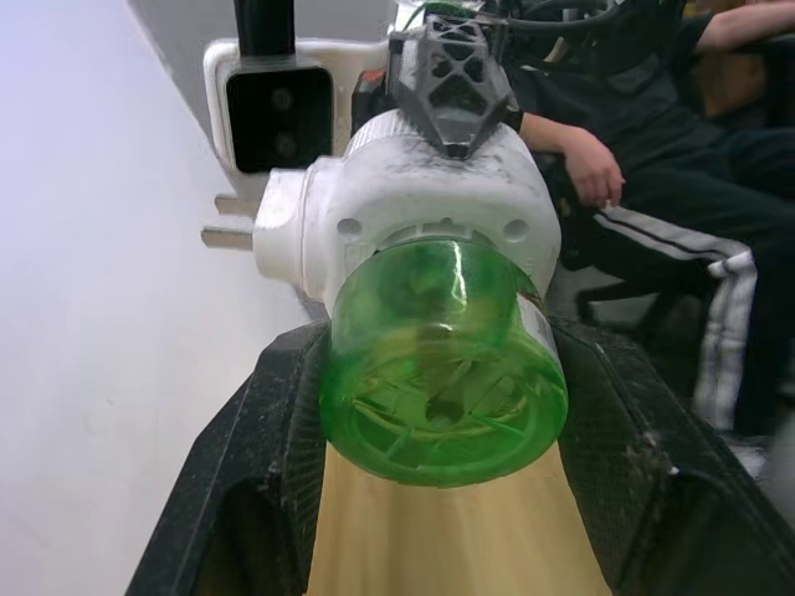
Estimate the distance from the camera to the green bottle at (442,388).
3.2 inches
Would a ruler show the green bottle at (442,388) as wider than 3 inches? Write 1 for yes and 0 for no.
0
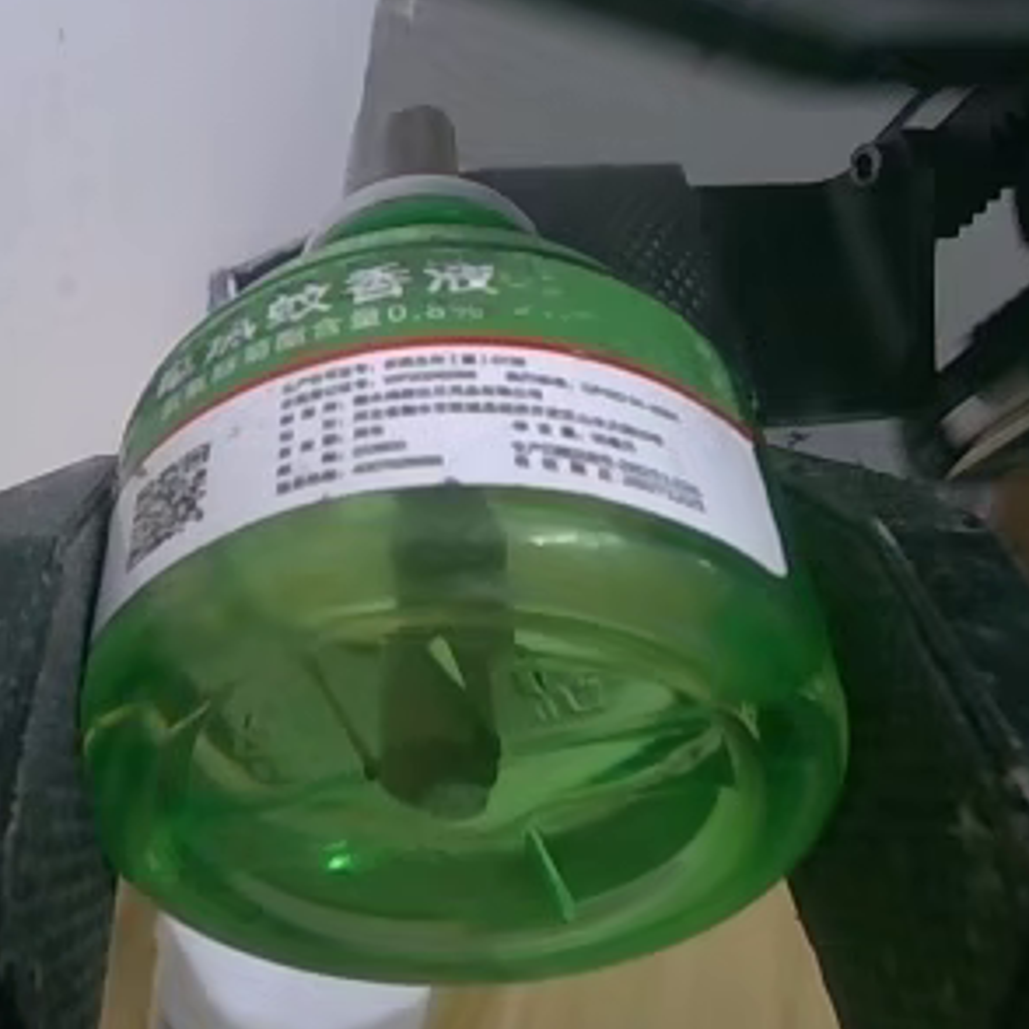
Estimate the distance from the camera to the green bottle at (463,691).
2.8 inches
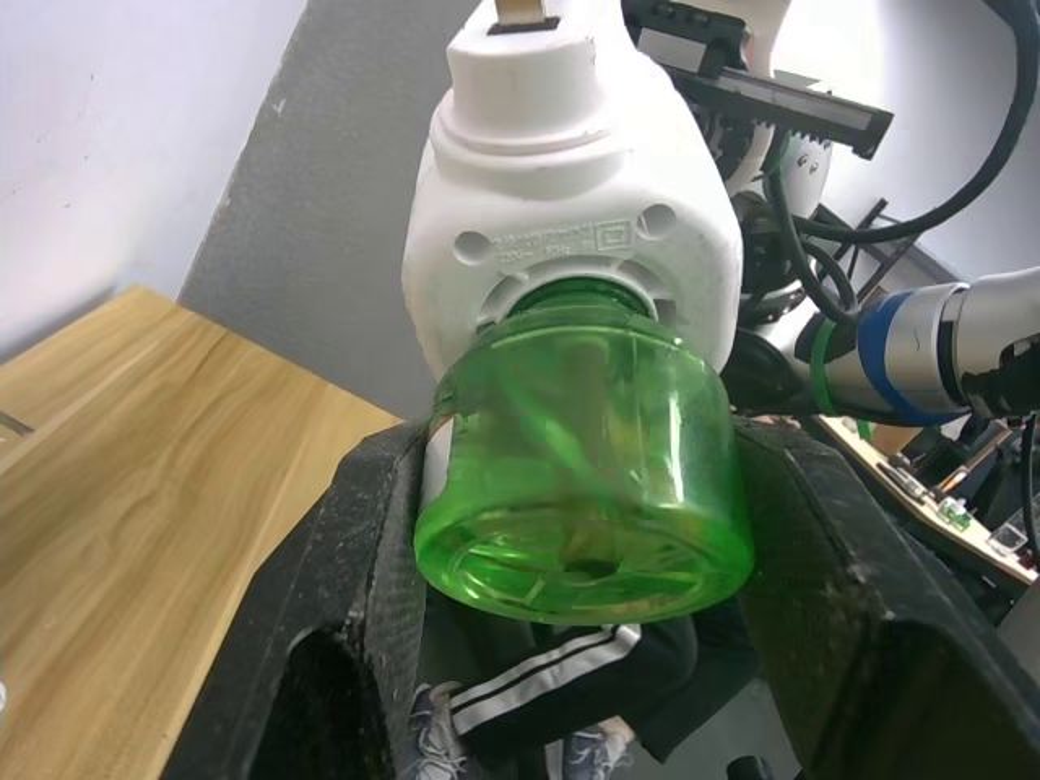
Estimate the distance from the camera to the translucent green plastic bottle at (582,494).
2.7 inches
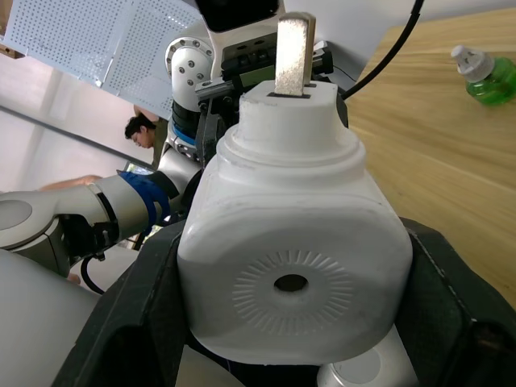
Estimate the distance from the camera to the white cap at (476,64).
12.6 inches
